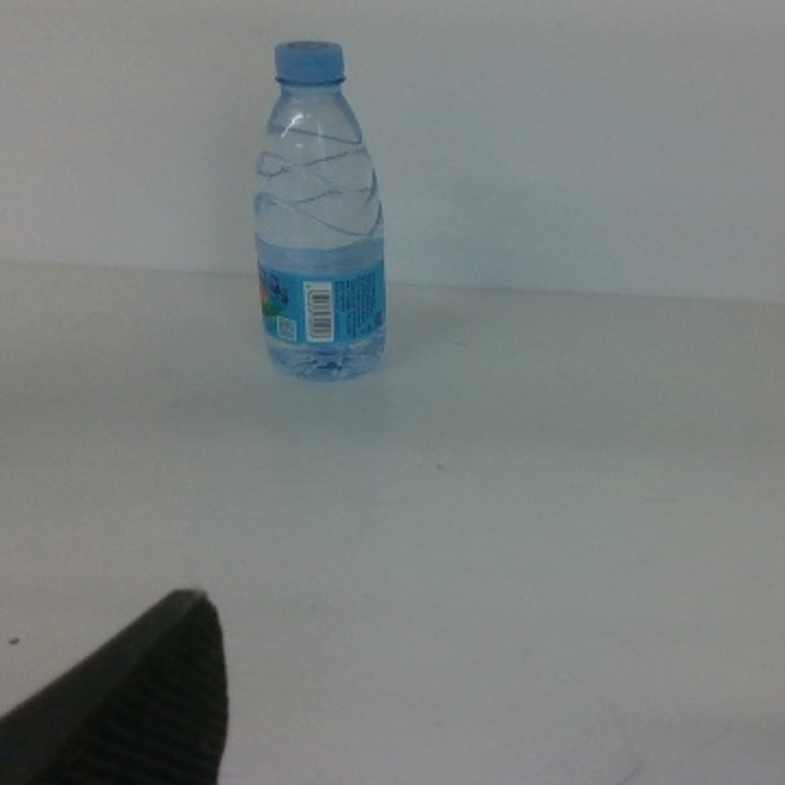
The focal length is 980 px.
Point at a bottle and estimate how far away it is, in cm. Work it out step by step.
Position in the image: (319, 216)
Edges: (312, 41), (324, 377)
Size in pixels = √((324 − 312)² + (377 − 41)²) = 336 px
Physical size ≈ 16.8 cm
Distance from the camera = focal length × physical size / size in pixels = 980 × 16.8 / 336 = 49.0 cm
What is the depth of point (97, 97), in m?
0.608
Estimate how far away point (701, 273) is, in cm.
64.8
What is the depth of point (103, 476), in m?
0.441
